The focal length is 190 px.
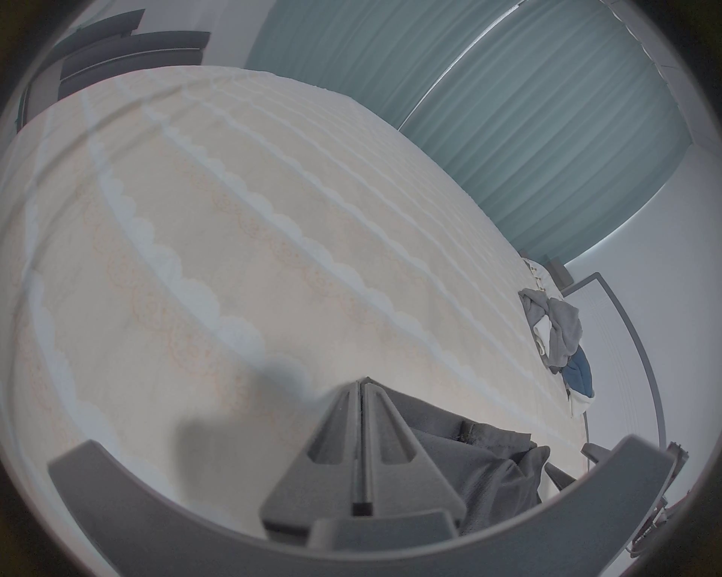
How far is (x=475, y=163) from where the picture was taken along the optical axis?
1.056m

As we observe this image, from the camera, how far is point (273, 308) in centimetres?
9.8

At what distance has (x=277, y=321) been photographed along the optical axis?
0.313ft

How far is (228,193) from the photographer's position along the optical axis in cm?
11.5

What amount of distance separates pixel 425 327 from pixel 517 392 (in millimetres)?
198

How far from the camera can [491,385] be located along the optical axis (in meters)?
0.171

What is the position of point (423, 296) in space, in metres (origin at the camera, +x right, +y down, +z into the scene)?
(0.059, 0.007, 0.176)

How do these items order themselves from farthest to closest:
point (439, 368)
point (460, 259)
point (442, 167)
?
point (442, 167) → point (460, 259) → point (439, 368)

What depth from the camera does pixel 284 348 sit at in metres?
0.090

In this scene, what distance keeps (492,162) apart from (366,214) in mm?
1428

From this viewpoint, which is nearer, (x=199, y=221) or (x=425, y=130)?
(x=199, y=221)

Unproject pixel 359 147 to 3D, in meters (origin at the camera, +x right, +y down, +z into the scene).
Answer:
(0.001, -0.263, 0.312)

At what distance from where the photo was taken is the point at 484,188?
1137mm

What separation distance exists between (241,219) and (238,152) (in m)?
0.094

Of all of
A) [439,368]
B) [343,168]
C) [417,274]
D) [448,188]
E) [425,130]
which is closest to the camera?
[439,368]

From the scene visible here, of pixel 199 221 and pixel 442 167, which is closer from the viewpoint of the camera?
pixel 199 221

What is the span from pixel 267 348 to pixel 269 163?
167 mm

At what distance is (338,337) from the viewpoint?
0.110 metres

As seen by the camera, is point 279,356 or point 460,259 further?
point 460,259

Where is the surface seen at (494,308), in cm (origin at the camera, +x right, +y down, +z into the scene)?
(21.7, 3.1, 27.4)

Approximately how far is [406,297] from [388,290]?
20mm

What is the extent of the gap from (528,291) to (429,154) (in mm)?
1171

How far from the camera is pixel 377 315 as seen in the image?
0.134 meters
